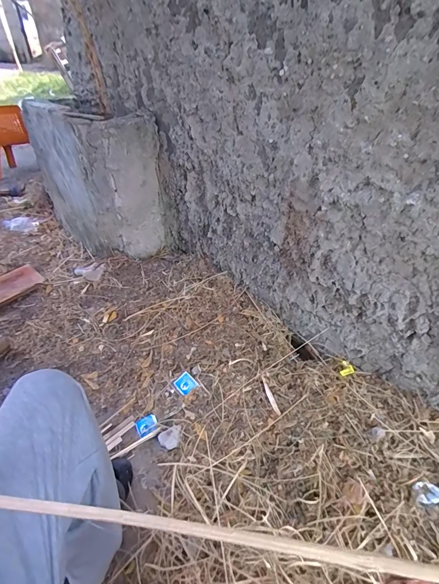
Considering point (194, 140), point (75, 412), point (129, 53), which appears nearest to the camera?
point (75, 412)

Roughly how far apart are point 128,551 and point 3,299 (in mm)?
1084

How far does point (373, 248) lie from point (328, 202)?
0.164 metres

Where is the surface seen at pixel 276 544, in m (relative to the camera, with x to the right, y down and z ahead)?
(0.048, 0.211, 0.271)

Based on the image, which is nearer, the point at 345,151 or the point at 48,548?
the point at 48,548

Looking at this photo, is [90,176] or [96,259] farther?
[96,259]

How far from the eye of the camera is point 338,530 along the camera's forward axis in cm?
71.8

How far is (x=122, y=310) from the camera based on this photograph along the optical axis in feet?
4.126

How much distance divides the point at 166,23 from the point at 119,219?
2.195 feet

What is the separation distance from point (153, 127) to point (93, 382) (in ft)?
3.086

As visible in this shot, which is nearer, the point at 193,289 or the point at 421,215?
the point at 421,215

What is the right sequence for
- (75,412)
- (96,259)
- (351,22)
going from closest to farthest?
(75,412)
(351,22)
(96,259)

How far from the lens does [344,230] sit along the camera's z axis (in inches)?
33.93

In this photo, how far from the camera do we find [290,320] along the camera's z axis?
1164mm

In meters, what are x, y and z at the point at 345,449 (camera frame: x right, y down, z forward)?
(0.324, 0.407, 0.839)

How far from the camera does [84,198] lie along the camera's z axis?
4.427ft

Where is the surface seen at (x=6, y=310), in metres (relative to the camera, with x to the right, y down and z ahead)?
(-0.869, 0.076, 1.331)

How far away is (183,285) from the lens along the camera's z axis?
1.282 m

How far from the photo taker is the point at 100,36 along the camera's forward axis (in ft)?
4.149

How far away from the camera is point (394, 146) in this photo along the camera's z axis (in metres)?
0.682

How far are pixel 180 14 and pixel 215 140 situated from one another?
352 mm

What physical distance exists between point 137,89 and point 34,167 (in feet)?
4.735

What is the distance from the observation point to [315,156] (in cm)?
82.4
